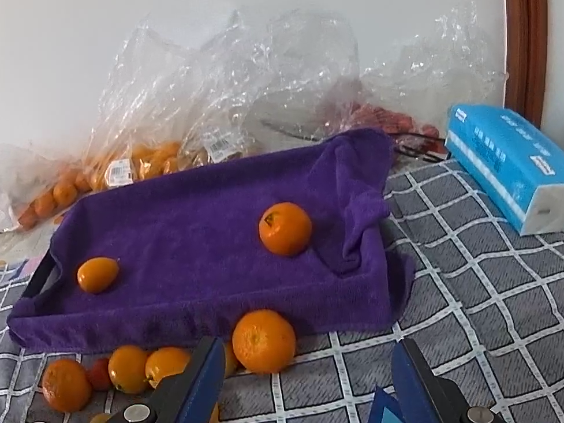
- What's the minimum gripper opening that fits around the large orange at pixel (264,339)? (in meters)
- 0.040 m
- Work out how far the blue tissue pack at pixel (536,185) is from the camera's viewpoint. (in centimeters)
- 23.0 cm
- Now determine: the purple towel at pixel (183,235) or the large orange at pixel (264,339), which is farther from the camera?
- The purple towel
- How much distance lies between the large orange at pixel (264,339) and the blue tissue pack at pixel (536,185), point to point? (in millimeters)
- 228 mm
